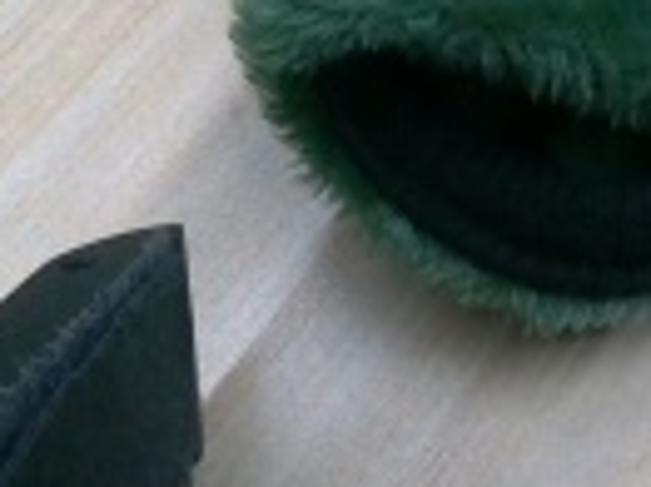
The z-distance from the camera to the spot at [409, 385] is 107 millimeters.
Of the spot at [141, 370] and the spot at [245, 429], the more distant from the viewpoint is the spot at [245, 429].
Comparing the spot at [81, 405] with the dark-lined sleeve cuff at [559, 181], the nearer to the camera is the spot at [81, 405].
